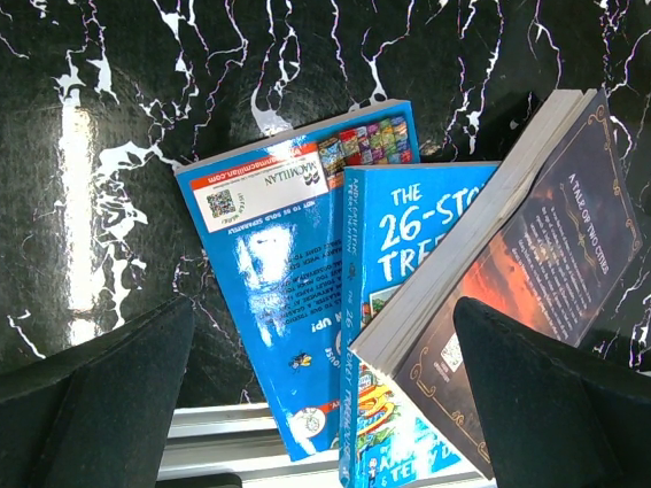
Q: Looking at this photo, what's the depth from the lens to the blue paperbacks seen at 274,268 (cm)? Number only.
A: 24.7
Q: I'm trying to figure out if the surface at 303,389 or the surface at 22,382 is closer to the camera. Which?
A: surface at 22,382
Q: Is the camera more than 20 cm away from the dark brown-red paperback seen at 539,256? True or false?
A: True.
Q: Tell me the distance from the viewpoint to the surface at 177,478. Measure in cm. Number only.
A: 28.9
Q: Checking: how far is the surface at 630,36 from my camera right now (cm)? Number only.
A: 29.9
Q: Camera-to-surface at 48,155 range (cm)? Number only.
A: 22.0
